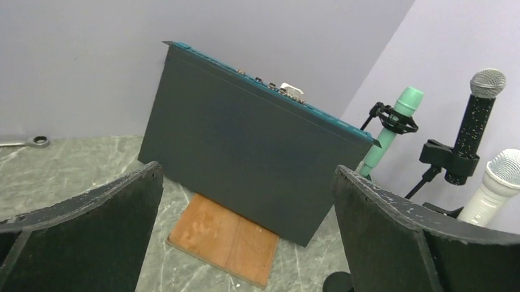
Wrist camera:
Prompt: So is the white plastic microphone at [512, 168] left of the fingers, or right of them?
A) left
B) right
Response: B

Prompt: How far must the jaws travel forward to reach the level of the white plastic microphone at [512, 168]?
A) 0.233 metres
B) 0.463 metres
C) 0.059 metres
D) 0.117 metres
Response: D

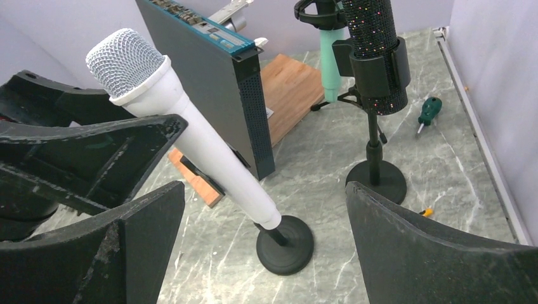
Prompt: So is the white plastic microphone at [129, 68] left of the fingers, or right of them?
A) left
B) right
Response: A

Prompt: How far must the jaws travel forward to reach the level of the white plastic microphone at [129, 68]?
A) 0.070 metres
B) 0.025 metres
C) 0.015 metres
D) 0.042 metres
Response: A

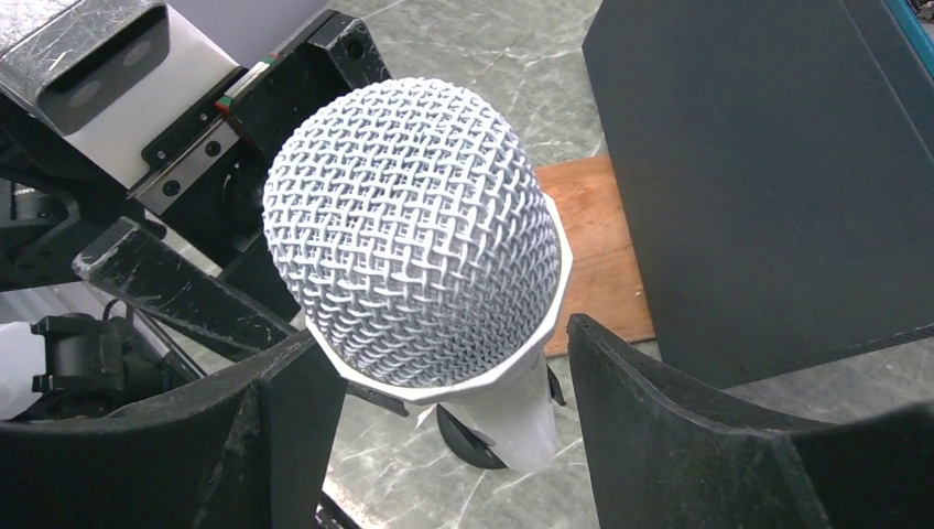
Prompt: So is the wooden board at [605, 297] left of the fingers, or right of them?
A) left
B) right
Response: B

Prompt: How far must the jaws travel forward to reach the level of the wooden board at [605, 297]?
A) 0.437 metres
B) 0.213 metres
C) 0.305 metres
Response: B

